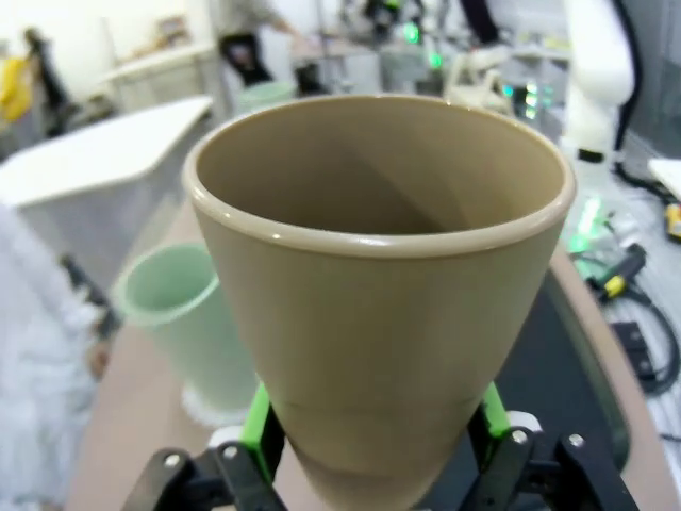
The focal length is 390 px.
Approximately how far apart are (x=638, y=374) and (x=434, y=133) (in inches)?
22.63

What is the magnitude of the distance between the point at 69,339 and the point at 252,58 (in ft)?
4.851

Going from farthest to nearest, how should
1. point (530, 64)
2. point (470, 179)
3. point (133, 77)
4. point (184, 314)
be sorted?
point (133, 77) → point (530, 64) → point (184, 314) → point (470, 179)

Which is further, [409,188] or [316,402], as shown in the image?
[409,188]

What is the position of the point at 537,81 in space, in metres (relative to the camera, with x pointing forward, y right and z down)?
(1.872, 1.123, -1.041)

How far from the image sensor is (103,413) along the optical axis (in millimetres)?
350

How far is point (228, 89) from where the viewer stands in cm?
288.3

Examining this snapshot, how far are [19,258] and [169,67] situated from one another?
315.8cm

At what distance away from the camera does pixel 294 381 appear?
0.257 feet

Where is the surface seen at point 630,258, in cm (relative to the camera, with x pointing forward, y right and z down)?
(58.2, 53.4, -0.8)

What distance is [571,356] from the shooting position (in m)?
0.348

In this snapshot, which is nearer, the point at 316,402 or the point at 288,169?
the point at 316,402

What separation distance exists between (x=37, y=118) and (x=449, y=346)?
3.638 metres

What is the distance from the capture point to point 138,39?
328.4 cm

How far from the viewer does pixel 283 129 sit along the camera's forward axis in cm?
10.0

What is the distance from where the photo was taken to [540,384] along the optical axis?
0.330m

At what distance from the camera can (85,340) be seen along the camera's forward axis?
551mm

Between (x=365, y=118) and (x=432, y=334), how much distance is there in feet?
0.231

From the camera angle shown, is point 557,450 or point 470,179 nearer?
point 557,450

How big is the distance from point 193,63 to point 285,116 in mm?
3566

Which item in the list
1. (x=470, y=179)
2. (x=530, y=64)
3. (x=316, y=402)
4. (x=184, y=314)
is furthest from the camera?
(x=530, y=64)

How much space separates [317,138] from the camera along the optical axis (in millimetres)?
106

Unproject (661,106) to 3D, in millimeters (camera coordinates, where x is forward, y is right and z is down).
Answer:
(2339, 2765, -1349)
